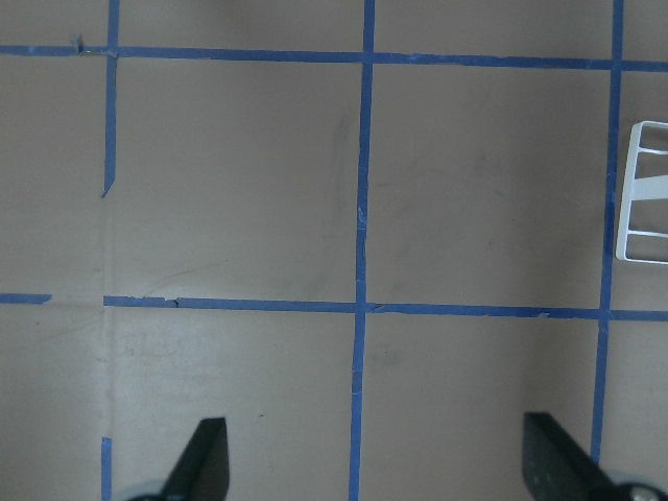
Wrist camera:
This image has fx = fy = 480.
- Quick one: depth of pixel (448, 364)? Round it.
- 48 centimetres.
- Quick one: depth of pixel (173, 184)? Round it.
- 47 centimetres.
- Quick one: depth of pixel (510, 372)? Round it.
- 48 centimetres.
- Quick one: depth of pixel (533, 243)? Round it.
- 47 centimetres.
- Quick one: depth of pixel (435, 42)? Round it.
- 46 centimetres.
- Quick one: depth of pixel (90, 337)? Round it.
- 48 centimetres.
